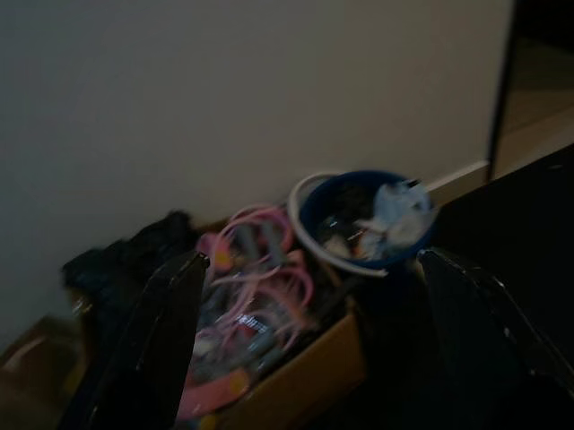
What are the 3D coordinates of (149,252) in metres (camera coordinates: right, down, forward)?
(-0.295, 0.079, 0.769)

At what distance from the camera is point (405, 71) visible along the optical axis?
833mm

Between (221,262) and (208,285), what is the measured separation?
0.159 ft

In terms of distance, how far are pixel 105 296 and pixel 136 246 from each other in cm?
11.9

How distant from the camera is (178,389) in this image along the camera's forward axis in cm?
8.5

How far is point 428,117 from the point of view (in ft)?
3.08

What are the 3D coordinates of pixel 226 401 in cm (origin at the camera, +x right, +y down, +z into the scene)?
(-9.9, 29.3, 57.1)

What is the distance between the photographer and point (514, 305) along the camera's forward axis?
7.4cm

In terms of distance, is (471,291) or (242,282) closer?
(471,291)

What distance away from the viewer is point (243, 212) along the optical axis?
853mm

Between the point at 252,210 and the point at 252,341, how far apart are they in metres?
0.32

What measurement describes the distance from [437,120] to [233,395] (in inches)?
31.75

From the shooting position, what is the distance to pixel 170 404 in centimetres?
8.2

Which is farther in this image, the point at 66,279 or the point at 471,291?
the point at 66,279

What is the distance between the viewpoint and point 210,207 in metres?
0.86

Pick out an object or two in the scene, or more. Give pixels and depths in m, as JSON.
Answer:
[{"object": "bin", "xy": [368, 224], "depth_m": 0.854}]

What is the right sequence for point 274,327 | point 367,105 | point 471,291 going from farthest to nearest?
point 367,105, point 274,327, point 471,291

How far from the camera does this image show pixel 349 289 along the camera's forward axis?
66.9cm
